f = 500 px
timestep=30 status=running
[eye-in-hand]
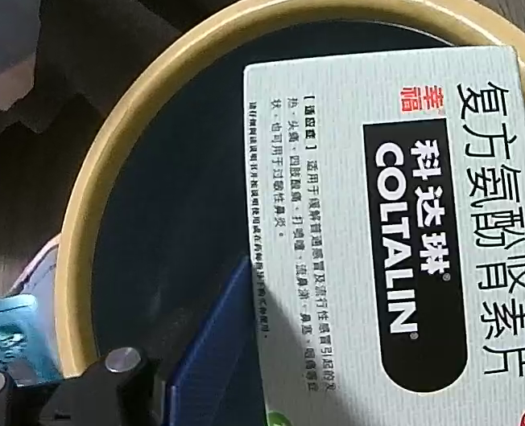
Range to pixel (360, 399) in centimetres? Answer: The camera is separated from pixel (360, 399) by 11.1 centimetres.
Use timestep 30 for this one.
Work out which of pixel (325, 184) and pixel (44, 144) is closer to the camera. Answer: Out of pixel (325, 184) and pixel (44, 144), closest to the camera is pixel (325, 184).
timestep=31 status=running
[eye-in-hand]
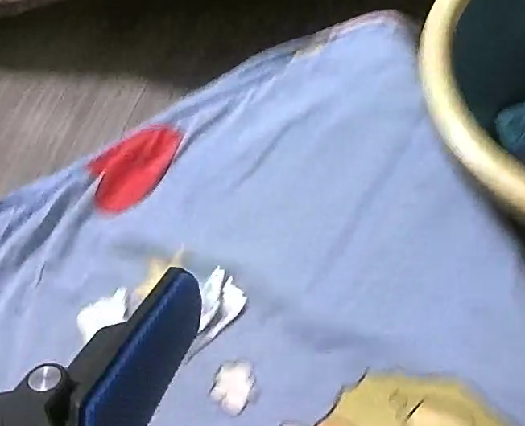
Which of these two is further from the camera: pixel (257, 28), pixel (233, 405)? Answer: Of the two, pixel (257, 28) and pixel (233, 405), the farther is pixel (257, 28).
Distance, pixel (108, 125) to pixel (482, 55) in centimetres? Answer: Pixel (482, 55) lies at a distance from pixel (108, 125) of about 65.2 centimetres.
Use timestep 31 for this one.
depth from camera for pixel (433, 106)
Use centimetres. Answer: The z-distance from the camera to pixel (433, 106) is 26.8 centimetres.
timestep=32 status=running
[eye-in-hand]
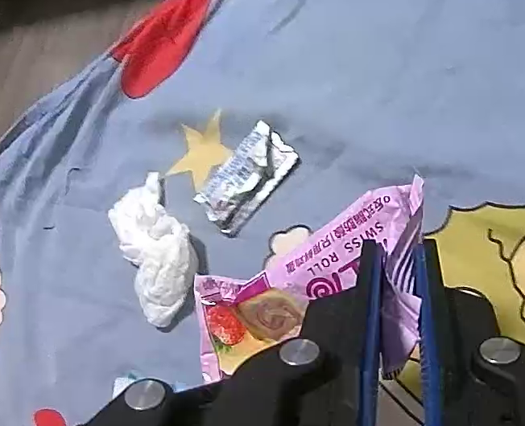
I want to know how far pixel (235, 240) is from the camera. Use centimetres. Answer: Pixel (235, 240) has a depth from the camera of 26.7 centimetres.
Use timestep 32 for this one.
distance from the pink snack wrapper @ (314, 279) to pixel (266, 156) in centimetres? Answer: A string stretched from the pink snack wrapper @ (314, 279) to pixel (266, 156) would measure 12.4 centimetres.
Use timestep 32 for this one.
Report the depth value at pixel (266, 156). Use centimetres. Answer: The distance from the camera to pixel (266, 156) is 25.7 centimetres.
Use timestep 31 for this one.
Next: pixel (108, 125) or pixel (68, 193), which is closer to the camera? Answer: Comparing pixel (108, 125) and pixel (68, 193), the smaller distance from the camera belongs to pixel (68, 193).
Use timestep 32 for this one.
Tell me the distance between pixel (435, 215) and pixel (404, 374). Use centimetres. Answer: In the real scene, pixel (435, 215) and pixel (404, 374) are separated by 7.1 centimetres, point to point.
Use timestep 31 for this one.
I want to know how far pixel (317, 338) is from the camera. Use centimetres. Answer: Seen from the camera, pixel (317, 338) lies at a depth of 27.6 centimetres.
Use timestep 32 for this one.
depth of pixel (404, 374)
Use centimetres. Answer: From the lens, pixel (404, 374) is about 19.9 centimetres away.
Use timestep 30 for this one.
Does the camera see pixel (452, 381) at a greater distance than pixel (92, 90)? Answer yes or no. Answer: no
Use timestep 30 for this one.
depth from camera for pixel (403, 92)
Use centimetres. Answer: The camera is separated from pixel (403, 92) by 11.2 centimetres.
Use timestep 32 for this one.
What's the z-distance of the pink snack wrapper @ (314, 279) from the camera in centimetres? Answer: The camera's distance to the pink snack wrapper @ (314, 279) comes out to 14.3 centimetres.
